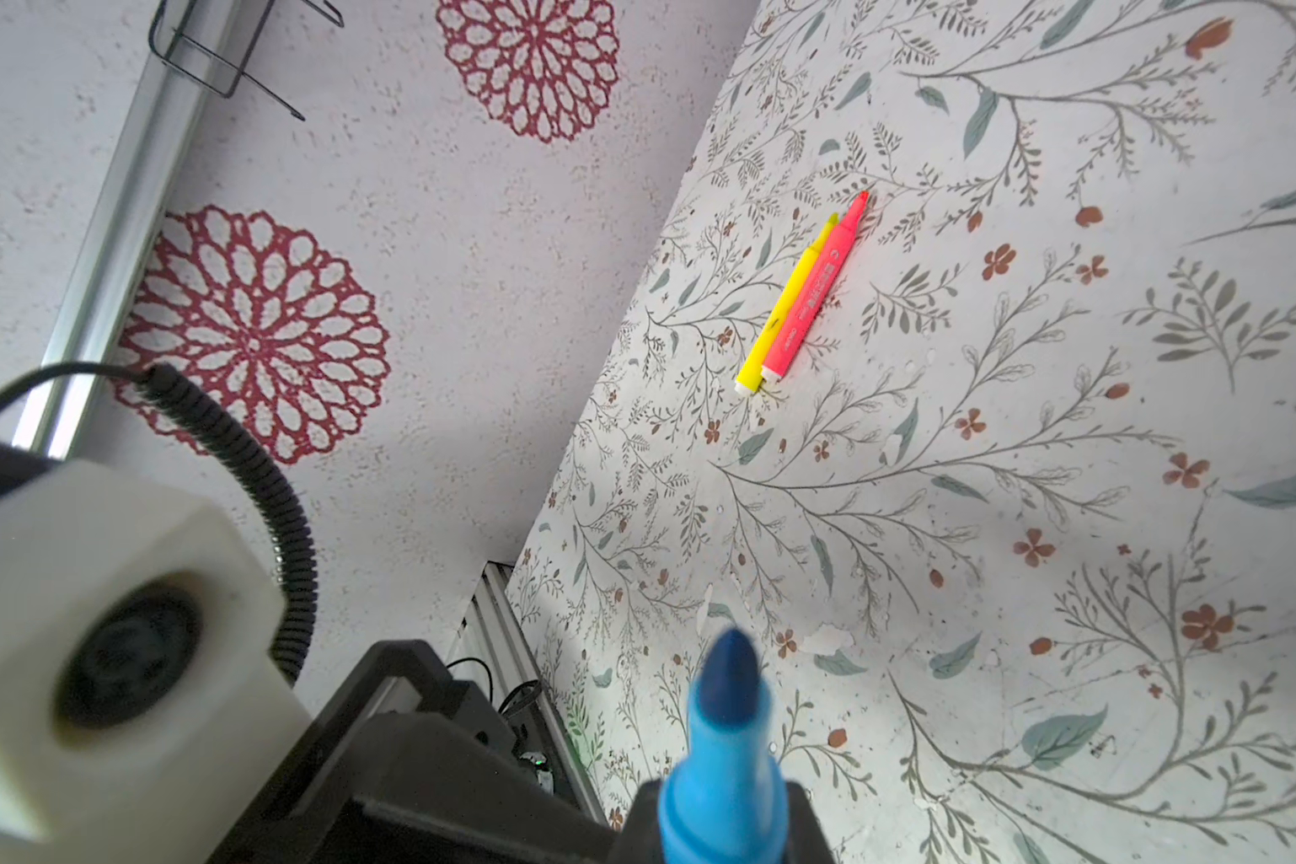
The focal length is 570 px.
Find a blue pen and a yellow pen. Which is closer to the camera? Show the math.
Blue pen: pixel (725, 806), depth ≈ 6.1 cm
Yellow pen: pixel (747, 381), depth ≈ 37.9 cm
Depths: 6.1 < 37.9
Answer: blue pen
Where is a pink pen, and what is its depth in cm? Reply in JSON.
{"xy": [843, 237], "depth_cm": 35.2}
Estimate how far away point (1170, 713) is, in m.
0.181
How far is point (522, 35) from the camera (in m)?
0.532
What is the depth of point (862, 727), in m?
0.259
